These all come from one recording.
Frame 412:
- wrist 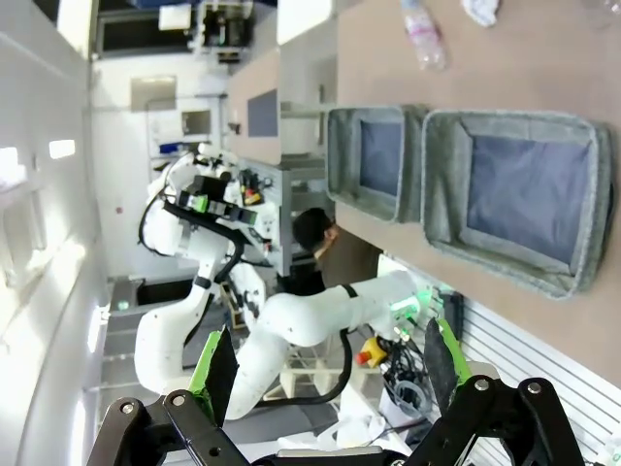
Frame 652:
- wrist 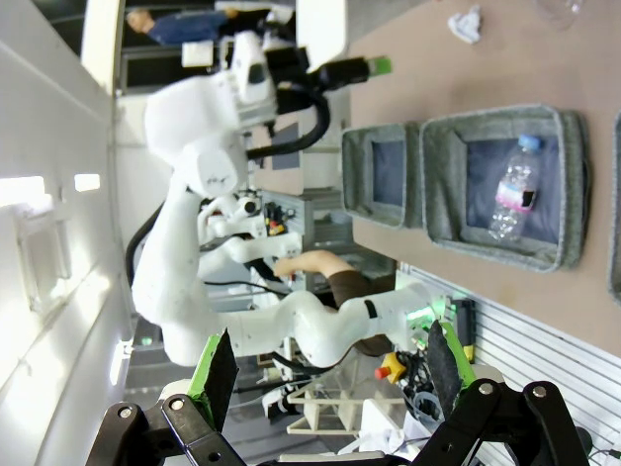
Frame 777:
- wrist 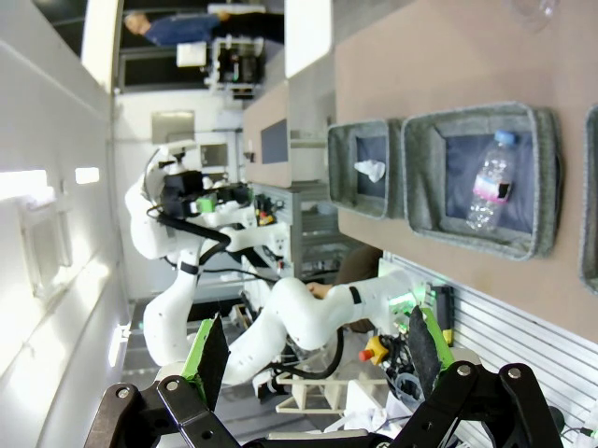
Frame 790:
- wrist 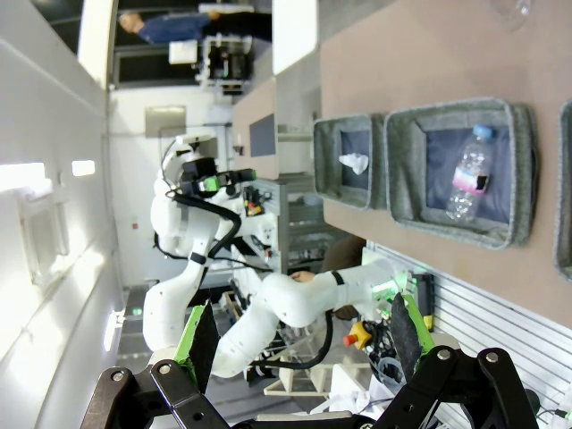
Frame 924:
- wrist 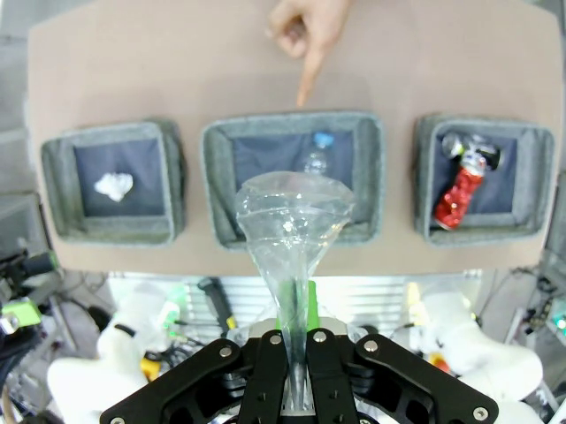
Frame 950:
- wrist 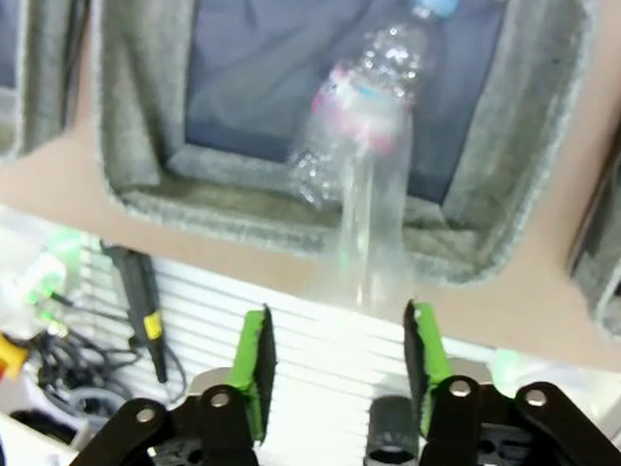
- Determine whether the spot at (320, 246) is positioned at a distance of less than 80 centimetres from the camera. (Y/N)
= Y
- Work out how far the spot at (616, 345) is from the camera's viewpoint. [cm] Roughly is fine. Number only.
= 41
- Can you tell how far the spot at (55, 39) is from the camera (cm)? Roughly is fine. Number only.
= 31
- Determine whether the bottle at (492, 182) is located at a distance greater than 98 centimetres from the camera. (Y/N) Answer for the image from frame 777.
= N
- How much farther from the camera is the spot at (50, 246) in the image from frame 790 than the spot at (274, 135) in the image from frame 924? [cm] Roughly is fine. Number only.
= 200
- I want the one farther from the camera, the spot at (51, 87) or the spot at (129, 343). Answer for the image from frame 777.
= spot at (129, 343)
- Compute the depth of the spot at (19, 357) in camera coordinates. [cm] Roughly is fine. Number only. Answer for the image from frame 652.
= 171
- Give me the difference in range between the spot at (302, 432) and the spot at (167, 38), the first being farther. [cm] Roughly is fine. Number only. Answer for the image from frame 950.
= 43
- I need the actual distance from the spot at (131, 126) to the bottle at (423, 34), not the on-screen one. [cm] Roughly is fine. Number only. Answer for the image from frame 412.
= 589
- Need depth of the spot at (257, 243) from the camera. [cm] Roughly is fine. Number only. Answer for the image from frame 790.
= 225
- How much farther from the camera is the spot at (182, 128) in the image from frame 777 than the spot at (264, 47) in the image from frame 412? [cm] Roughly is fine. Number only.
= 166
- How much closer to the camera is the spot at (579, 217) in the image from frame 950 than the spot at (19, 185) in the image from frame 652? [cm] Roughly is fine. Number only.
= 170
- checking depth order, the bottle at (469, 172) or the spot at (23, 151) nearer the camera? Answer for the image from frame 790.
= bottle at (469, 172)
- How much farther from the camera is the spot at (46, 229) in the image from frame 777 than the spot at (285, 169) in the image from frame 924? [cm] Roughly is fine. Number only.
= 189
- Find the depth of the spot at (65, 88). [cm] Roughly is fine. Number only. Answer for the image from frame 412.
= 349
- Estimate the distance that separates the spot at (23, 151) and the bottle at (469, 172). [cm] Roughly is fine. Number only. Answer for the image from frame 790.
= 301
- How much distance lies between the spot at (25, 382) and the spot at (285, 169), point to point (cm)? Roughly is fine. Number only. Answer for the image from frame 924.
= 324
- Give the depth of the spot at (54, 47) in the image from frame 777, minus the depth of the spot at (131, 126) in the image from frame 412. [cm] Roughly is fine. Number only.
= -285
